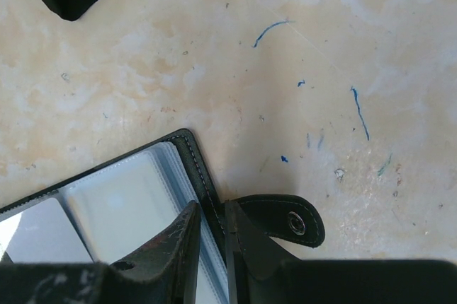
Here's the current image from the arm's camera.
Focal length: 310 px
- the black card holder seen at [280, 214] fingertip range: 3 cm.
